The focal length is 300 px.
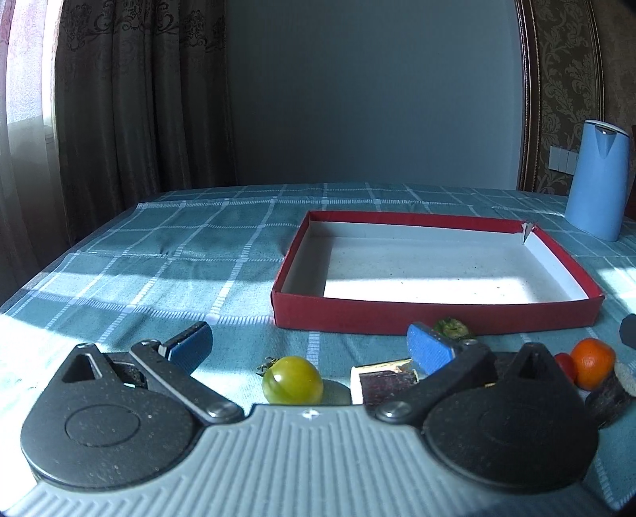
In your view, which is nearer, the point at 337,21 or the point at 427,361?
the point at 427,361

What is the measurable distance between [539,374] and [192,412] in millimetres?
101

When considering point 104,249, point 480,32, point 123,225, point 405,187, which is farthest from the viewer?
point 480,32

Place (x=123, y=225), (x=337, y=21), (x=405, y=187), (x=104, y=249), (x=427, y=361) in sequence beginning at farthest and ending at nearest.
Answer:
1. (x=337, y=21)
2. (x=405, y=187)
3. (x=123, y=225)
4. (x=104, y=249)
5. (x=427, y=361)

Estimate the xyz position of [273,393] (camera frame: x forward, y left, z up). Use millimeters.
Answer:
(152, 21, -79)

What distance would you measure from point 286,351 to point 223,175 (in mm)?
1239

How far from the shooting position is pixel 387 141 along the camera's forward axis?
3.573 feet

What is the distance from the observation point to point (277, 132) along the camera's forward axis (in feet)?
3.96

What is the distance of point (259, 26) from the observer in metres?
1.01

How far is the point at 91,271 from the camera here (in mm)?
311

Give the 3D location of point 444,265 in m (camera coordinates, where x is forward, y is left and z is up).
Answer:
(0.307, -0.149, -0.015)

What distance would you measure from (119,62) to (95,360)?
916 millimetres

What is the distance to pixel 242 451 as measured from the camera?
47mm

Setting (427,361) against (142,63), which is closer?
(427,361)

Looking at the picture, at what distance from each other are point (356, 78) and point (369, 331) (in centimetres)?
109.5

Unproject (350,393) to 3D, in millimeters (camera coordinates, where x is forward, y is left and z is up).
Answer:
(172, -25, -89)

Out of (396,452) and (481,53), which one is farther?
(481,53)

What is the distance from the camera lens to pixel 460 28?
783 mm

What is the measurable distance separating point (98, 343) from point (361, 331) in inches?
8.75

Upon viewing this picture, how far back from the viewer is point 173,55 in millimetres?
774

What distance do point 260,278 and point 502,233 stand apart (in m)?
0.32

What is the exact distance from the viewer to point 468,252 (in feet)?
1.08

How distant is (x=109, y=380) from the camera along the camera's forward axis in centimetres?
6.2
